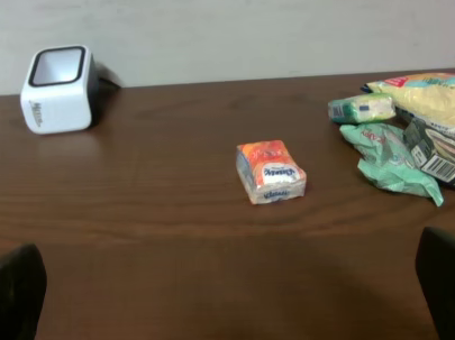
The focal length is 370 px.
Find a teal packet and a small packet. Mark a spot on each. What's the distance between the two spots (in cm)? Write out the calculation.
Teal packet: pixel (385, 165), depth ≈ 36.1 cm
Small packet: pixel (273, 177), depth ≈ 34.9 cm
Offset in the image plane ≈ 11.4 cm
Depth offset = 36.1 − 34.9 = 1.2 cm
Distance = √(offset in the image plane² + depth offset²) = √(11.4² + 1.2²) = 11.5 cm
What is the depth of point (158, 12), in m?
0.557
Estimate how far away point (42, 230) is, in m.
0.347
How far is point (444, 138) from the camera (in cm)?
36.7
